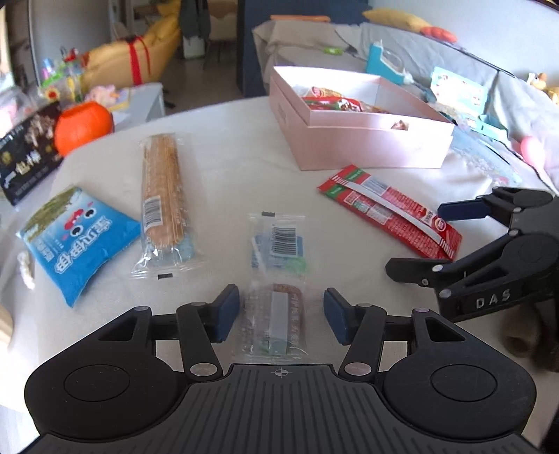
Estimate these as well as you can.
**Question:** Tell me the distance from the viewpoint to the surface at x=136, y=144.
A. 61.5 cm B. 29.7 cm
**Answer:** B

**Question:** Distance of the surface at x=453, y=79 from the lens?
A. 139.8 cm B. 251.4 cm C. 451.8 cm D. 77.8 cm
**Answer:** D

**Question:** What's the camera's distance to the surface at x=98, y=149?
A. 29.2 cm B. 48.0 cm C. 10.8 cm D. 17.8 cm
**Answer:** A

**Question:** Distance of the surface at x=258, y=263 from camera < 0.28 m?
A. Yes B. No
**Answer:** A

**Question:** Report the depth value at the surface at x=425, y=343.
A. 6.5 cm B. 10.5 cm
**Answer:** A

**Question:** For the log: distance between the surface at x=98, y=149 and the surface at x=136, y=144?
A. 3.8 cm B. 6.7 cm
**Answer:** B

